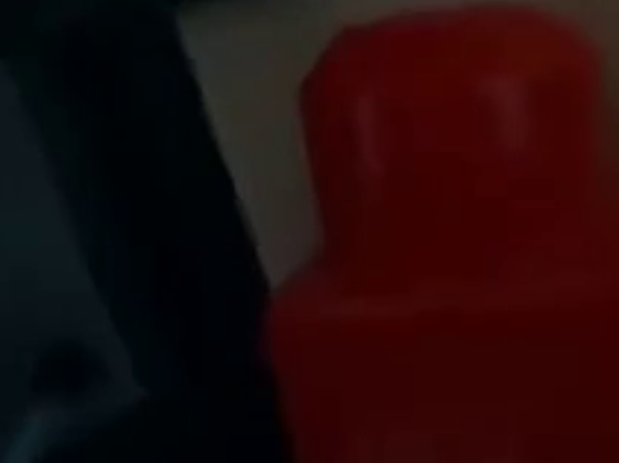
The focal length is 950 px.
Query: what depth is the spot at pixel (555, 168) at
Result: 6.9 cm.
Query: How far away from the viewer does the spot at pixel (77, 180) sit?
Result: 10.3 cm.
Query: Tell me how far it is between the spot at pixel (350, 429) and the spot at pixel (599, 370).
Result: 1.9 cm.
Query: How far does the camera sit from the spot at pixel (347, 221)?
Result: 7.3 cm.
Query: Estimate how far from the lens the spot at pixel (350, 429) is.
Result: 7.2 cm.
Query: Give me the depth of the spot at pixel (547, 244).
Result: 6.9 cm.
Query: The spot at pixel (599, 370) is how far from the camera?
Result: 6.6 cm.
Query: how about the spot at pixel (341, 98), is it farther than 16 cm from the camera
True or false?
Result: False.
